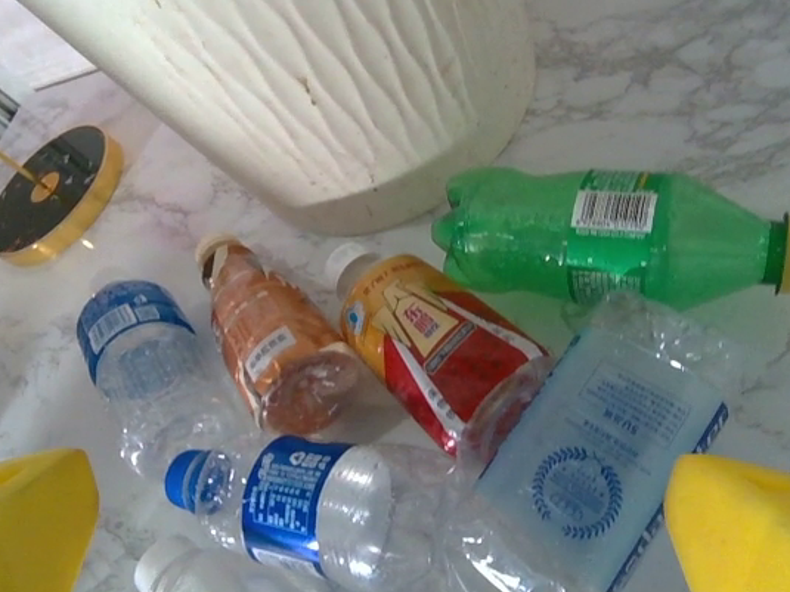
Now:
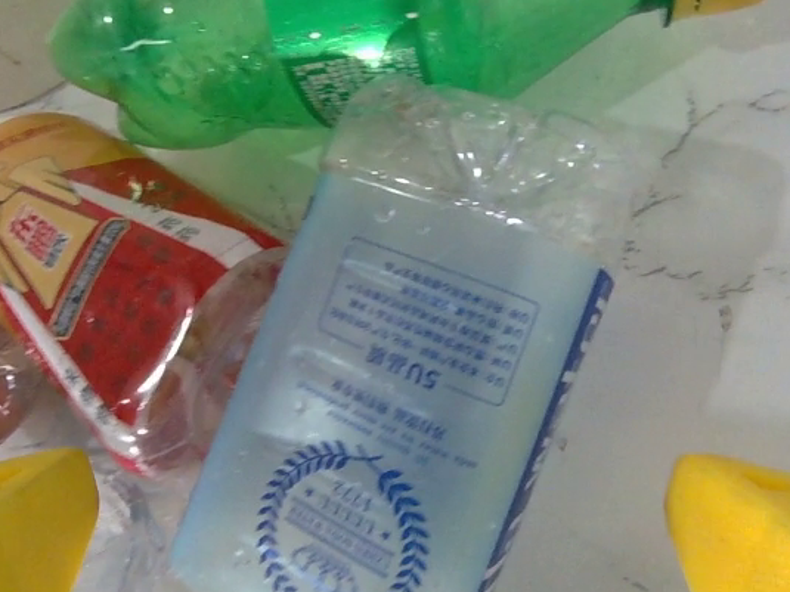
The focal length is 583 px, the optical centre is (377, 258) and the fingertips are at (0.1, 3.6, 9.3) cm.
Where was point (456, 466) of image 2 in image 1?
[641, 472]
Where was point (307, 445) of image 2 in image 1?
[566, 447]
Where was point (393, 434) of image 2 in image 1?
[612, 450]
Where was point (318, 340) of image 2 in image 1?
[578, 401]
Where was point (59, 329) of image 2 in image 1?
[429, 369]
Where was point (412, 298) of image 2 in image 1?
[630, 392]
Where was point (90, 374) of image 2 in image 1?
[446, 394]
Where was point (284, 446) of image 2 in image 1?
[553, 446]
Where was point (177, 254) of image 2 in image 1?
[503, 347]
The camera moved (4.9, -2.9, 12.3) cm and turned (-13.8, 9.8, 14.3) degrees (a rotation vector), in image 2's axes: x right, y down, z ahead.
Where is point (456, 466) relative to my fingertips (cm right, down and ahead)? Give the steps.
Same point in image 1: (641, 472)
Lens distortion: small
With the camera's turn undone = (641, 472) rotated by (13.8, -9.8, -14.3) degrees = (543, 264)
Shift in y = 264 − 466 = -202 px
Pixels from centre = 264 − 258 = 6 px
Depth = (focal length × move down − pixels from centre × move ahead) ÷ shift = (583 × (-2.9) − 6 × 12.3) ÷ (-202) = (-1690.7 − 73.8) ÷ (-202) = -1764.5 ÷ (-202) = 8.7 cm
Right of the camera = (x − centre x) × depth ÷ focal length = (456 − 377) × 8.7 ÷ 583 = 1.2 cm
Down from the camera = (y − centre y) × depth ÷ focal length = (466 − 258) × 8.7 ÷ 583 = 3.1 cm
Offset = (right, down, depth) − fingertips = (1.2, 3.1, 8.7) − (0.1, 3.6, 9.3) = (1.1, -0.5, -0.6) cm
Would closing now pinch that exact spot? yes
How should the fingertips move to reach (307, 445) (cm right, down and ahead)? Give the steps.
Same point in image 1: (566, 447)
Lens distortion: small
With the camera's turn undone = (566, 447) rotated by (13.8, -9.8, -14.3) degrees = (477, 261)
Shift in y = 261 − 445 = -184 px
Pixels from centre = 261 − 258 = 3 px
Depth = (focal length × move down − pixels from centre × move ahead) ÷ shift = (583 × (-2.9) − 3 × 12.3) ÷ (-184) = (-1690.7 − 36.9) ÷ (-184) = -1727.6 ÷ (-184) = 9.4 cm
Right of the camera = (x − centre x) × depth ÷ focal length = (307 − 377) × 9.4 ÷ 583 = -1.1 cm
Down from the camera = (y − centre y) × depth ÷ focal length = (445 − 258) × 9.4 ÷ 583 = 3.0 cm
Offset = (right, down, depth) − fingertips = (-1.1, 3.0, 9.4) − (0.1, 3.6, 9.3) = (-1.2, -0.6, 0.1) cm
Would closing now pinch that exact spot? yes
